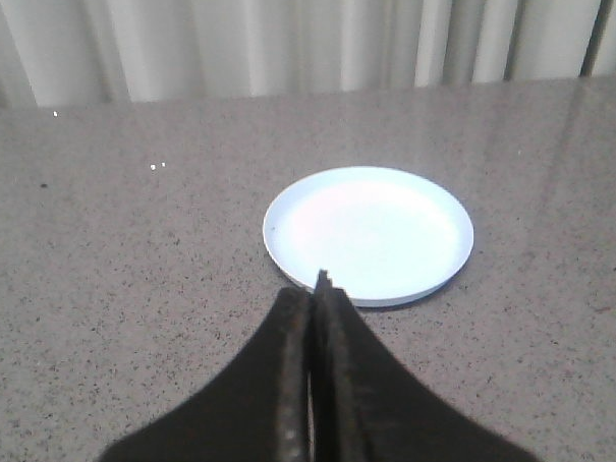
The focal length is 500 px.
Let me know the depth of pixel (x=246, y=328). A rough figure will do.
Roughly 38 cm from the viewpoint.
Could you check which is nearer to the camera, pixel (x=332, y=392) or pixel (x=560, y=429)?
Pixel (x=332, y=392) is closest.
please estimate depth for pixel (x=398, y=438)
A rough figure will do.
I'd estimate 6 cm.
How far is pixel (x=10, y=95) located from pixel (x=398, y=438)? A rough figure will do.
Estimated: 82 cm.
What's the depth of pixel (x=143, y=383) in this frame? A rough figure will do.
35 cm, roughly.
Would you say pixel (x=10, y=95) sits under 100 cm away from the camera? Yes or no?
Yes.
